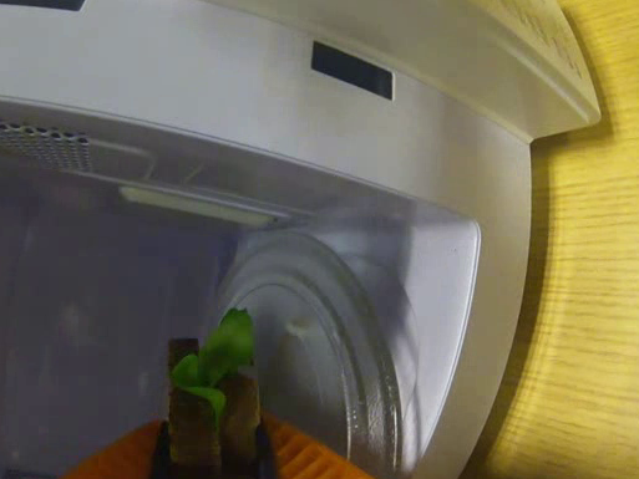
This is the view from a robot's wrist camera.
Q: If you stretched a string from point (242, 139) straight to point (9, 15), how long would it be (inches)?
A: 2.4 inches.
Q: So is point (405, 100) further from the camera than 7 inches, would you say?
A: No.
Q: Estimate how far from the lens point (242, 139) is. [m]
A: 0.080 metres.
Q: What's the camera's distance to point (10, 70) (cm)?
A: 5.6 centimetres.
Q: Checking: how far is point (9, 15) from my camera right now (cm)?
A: 5.4 centimetres.
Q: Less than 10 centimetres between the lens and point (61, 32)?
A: Yes.
